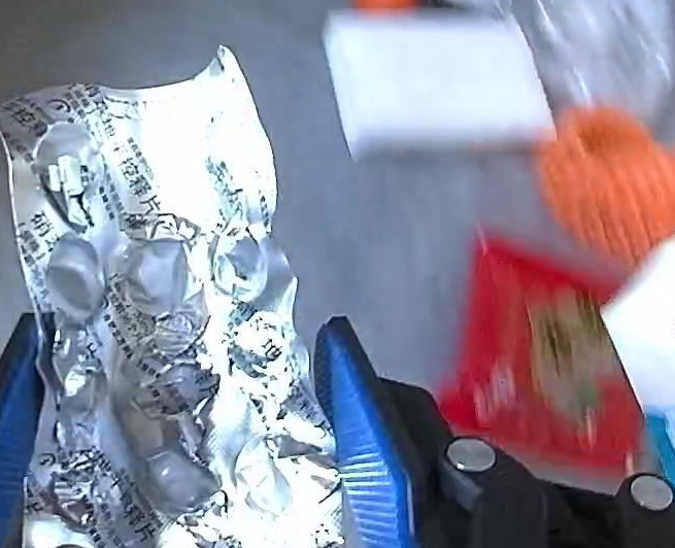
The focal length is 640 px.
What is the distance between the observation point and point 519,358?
0.882 ft

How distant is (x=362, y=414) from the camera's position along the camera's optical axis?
0.308ft

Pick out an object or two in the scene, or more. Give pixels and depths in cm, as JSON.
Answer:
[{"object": "red wrapper", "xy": [533, 349], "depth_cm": 27.2}, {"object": "crumpled silver foil blister pack", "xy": [162, 338], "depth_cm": 9.6}, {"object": "white box", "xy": [440, 81], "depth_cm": 27.3}]

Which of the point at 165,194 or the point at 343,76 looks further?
the point at 343,76

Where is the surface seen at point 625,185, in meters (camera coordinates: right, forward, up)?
(0.130, 0.261, 0.034)

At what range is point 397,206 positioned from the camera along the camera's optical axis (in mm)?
280

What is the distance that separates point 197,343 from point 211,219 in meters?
0.020

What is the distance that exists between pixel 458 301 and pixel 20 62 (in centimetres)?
22.6

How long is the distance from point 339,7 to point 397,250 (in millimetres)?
123

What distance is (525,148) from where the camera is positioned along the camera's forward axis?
0.294 meters

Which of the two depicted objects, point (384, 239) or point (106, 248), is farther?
point (384, 239)

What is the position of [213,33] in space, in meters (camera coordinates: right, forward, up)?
(-0.055, 0.275, 0.111)

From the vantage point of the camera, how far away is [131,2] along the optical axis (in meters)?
0.269

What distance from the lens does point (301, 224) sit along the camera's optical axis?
267 mm

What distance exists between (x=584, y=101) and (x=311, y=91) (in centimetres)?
14.1

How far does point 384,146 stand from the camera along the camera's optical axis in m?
0.271

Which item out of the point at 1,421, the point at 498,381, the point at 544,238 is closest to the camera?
the point at 1,421

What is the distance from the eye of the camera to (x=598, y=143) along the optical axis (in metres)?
0.267
